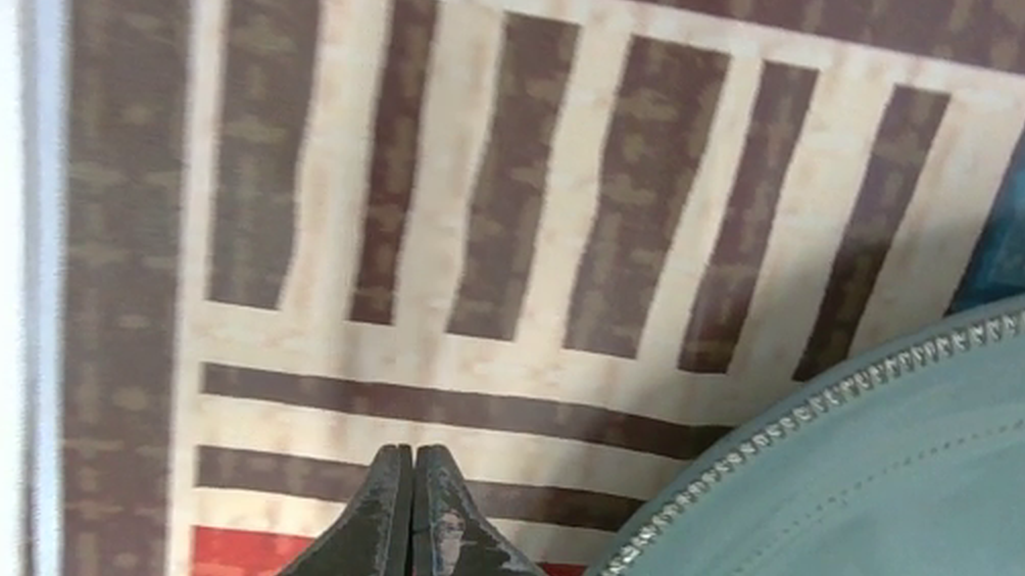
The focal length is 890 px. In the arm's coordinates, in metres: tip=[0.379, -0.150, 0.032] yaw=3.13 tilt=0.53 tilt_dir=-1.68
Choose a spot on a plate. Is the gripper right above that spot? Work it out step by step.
Plate: pixel (1005, 493)
Spot straight below the gripper: (409, 420)
Offset right in the image ≈ 0.117 m
Offset up in the image ≈ -0.017 m
Image right, in the arm's axes = (cos(yaw), sin(yaw)) = (cos(3.13), sin(3.13)) = (-1.000, 0.012)
Image up, in the arm's axes = (-sin(yaw), cos(yaw)) = (-0.012, -1.000)
Move = offset right * image right + offset up * image up = 0.117 * (-1.000, 0.012) + (-0.017) * (-0.012, -1.000) = (-0.117, 0.018) m
Goal = tip + move = (0.379, -0.150) + (-0.117, 0.018) = (0.262, -0.132) m
Length of the move = sqrt((-0.117)^2 + 0.018^2) = 0.118 m
Lined up (within 0.02 m)? 0.118 >= 0.02, so no
